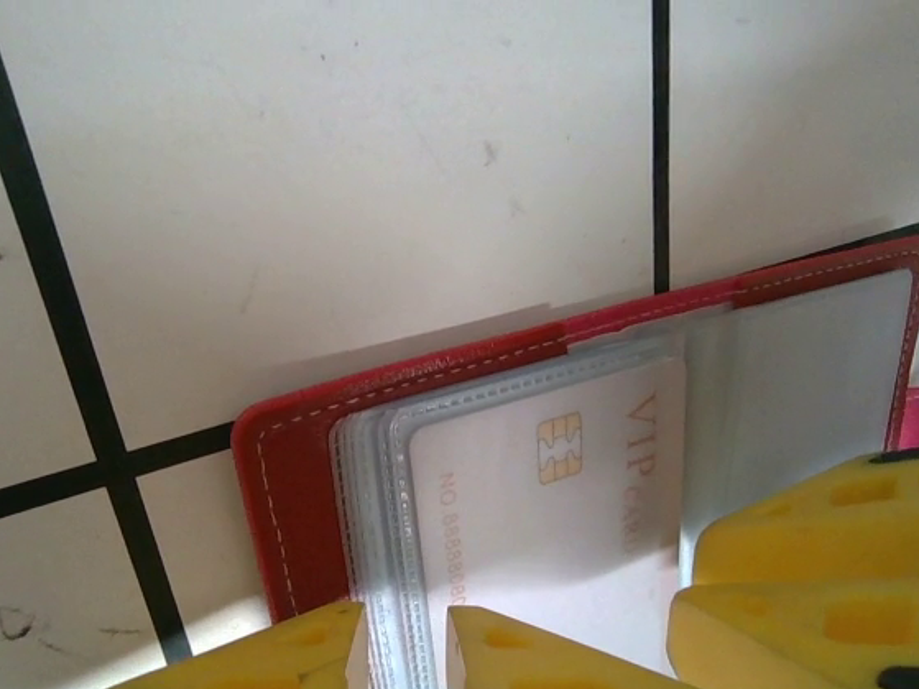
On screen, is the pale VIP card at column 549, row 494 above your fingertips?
yes
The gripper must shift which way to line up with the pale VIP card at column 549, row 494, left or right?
right
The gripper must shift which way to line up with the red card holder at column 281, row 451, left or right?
left
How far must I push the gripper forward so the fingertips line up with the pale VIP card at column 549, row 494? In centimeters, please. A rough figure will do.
roughly 2 cm
